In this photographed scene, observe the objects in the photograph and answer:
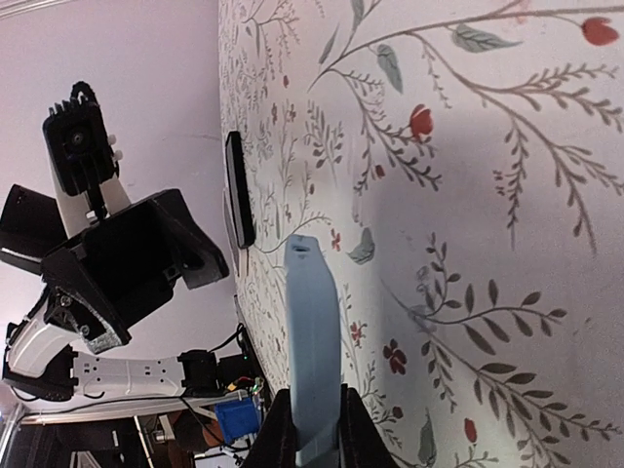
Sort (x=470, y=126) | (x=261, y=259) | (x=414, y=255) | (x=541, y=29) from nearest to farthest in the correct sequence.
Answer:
1. (x=541, y=29)
2. (x=470, y=126)
3. (x=414, y=255)
4. (x=261, y=259)

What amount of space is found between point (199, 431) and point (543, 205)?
1.677 meters

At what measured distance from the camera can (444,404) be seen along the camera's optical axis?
10.2 centimetres

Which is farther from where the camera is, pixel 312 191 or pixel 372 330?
pixel 312 191

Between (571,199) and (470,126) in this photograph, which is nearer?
(571,199)

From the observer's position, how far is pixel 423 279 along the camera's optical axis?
108mm

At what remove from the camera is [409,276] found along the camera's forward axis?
116 mm

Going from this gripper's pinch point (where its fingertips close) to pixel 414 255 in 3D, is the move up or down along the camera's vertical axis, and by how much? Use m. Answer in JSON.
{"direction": "up", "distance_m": 0.044}

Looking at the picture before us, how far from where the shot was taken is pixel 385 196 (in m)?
0.124

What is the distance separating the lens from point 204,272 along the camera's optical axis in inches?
7.13

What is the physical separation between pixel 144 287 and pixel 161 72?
0.562 m

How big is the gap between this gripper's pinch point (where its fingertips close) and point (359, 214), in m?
0.082

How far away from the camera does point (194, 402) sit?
77.8 centimetres

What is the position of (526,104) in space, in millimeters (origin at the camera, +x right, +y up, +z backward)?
(48, 29, -61)

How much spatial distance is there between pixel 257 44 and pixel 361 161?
210 millimetres

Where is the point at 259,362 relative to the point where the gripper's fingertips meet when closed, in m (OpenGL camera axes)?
(-0.095, -0.174, -0.455)

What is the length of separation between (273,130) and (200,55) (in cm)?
48.8

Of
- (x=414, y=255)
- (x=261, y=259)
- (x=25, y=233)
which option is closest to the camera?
(x=414, y=255)

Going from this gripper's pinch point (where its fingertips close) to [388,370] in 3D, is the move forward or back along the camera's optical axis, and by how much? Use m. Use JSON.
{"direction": "forward", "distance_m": 0.044}

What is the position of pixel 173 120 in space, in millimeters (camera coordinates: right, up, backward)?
(-289, 231, -617)

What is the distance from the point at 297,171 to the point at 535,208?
0.548 ft

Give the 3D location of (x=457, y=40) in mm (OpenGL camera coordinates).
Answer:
(40, 53, -75)

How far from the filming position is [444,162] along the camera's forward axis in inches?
3.59

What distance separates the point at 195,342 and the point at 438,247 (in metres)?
0.807

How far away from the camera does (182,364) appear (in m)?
0.526

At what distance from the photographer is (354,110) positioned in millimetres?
135

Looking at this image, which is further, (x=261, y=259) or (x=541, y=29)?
(x=261, y=259)
